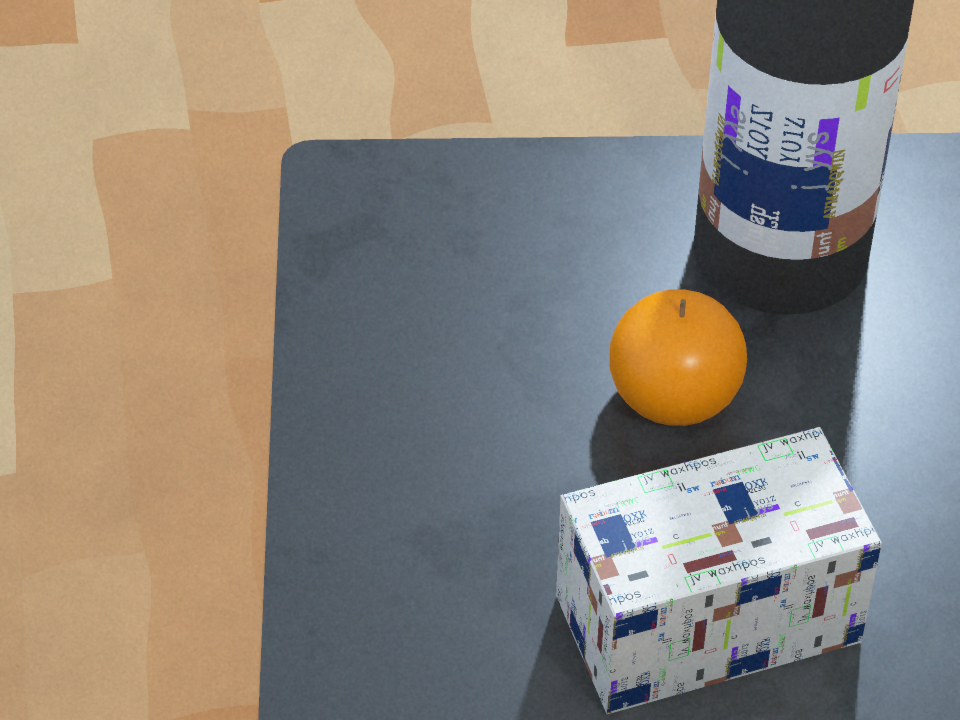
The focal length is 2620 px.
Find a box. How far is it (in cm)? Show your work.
Location: (715, 568)
Endpoints: (562, 610), (870, 523)
Apparent size = sqrt((870 - 562)**2 + (610 - 523)**2) = 320 px
Real size ~ 14.4 cm
Depth = focal length * real size / apparent size = 2620 * 14.4 / 320 = 117.9 cm
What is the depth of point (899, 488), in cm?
121.3
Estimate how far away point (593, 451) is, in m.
1.227
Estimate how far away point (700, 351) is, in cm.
119.5
